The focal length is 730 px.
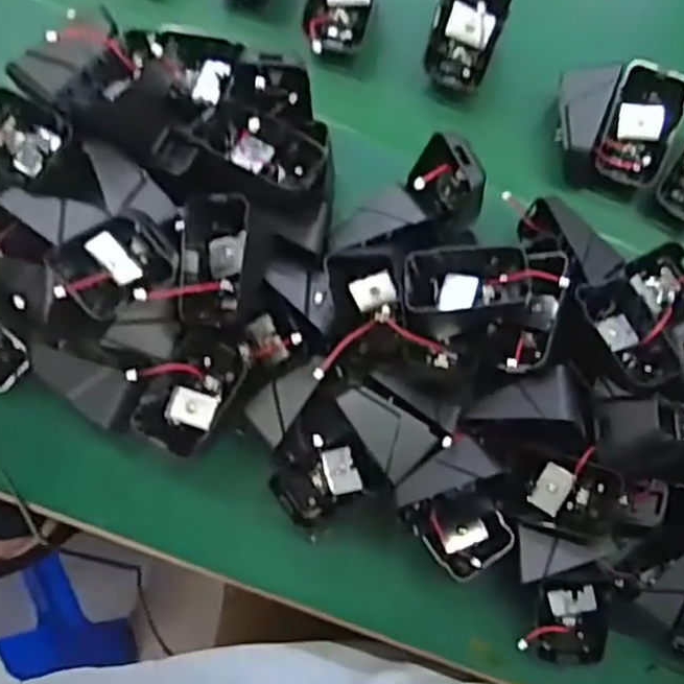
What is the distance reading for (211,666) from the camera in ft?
1.384

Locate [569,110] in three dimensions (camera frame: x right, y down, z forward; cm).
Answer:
(14.7, -14.3, 47.8)

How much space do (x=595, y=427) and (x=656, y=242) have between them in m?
0.140

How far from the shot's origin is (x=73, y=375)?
0.440 meters

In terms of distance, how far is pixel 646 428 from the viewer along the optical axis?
14.99 inches

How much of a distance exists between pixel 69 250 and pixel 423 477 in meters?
0.230

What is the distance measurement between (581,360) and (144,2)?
36.9 cm

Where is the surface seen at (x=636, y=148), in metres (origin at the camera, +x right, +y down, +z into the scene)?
(0.198, -0.126, 0.492)

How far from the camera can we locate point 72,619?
3.280 ft

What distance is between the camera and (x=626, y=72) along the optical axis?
1.579 feet

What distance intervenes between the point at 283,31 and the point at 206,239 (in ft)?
0.597

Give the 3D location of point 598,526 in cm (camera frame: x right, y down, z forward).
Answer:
(15.2, 10.9, 40.1)

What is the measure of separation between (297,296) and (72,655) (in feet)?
2.585

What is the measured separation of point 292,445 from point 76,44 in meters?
0.263

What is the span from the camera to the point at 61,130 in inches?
18.66

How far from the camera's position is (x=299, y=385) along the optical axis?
42.8 centimetres

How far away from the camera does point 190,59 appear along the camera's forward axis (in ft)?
1.650

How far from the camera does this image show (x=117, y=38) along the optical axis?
48.2 centimetres
